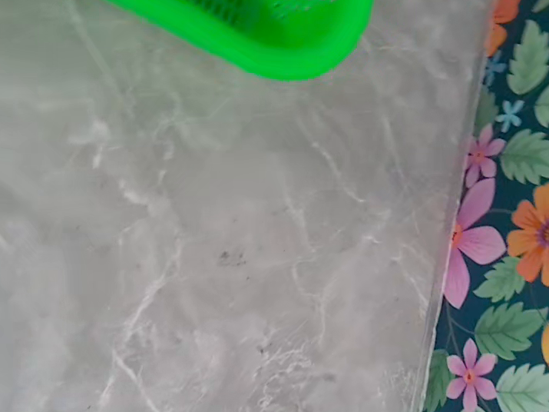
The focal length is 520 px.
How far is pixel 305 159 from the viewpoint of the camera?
396 mm

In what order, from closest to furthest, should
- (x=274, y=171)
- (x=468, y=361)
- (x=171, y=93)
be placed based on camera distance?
1. (x=171, y=93)
2. (x=274, y=171)
3. (x=468, y=361)

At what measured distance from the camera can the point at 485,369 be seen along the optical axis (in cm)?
42.5

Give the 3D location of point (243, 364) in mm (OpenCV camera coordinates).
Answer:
(-19, 106, 368)

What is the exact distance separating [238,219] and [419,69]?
22.1 centimetres

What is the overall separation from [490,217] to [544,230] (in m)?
0.051

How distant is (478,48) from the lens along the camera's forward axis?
502 millimetres

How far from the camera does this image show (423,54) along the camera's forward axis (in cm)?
46.4

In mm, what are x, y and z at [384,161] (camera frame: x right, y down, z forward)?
(97, -36, 436)

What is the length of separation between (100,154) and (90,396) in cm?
13.7

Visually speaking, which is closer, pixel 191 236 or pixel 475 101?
pixel 191 236

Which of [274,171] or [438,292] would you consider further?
[438,292]

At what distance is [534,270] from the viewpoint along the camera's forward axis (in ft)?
1.363

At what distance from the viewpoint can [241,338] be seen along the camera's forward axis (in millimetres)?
368

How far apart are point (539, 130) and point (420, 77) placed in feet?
0.379

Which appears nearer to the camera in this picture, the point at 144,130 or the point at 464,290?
the point at 144,130

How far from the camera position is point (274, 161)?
15.07 inches

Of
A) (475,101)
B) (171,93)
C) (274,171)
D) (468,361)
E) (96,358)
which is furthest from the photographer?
(475,101)

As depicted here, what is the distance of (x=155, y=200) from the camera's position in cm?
34.3

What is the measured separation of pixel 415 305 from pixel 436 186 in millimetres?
105

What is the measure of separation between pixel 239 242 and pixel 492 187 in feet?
0.821

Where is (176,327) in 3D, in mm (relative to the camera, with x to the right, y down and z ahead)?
(-62, 75, 347)

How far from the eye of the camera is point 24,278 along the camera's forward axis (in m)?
0.309
